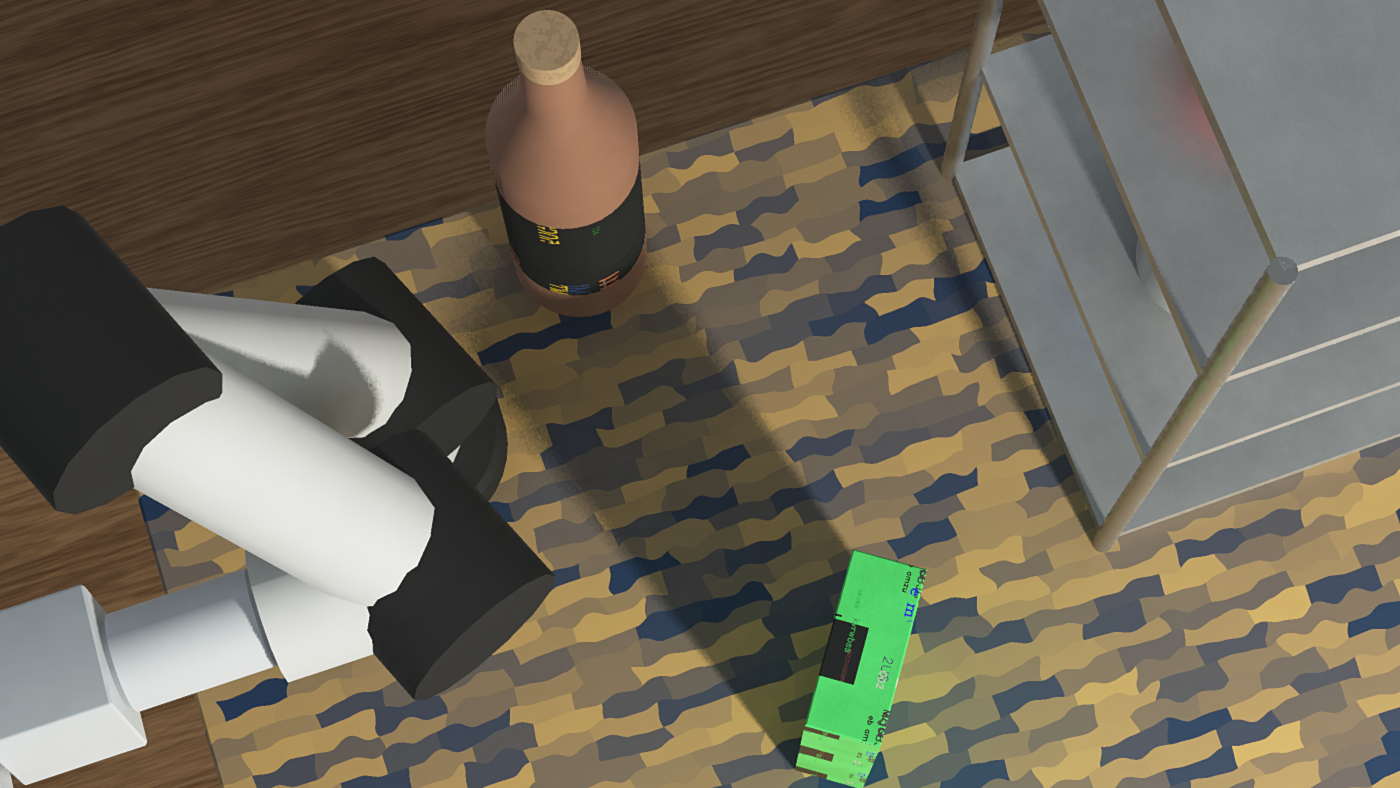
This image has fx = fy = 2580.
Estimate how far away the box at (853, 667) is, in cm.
120.6
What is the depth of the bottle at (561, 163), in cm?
129.0
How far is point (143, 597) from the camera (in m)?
2.139
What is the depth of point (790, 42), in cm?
226.9
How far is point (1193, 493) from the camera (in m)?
1.416
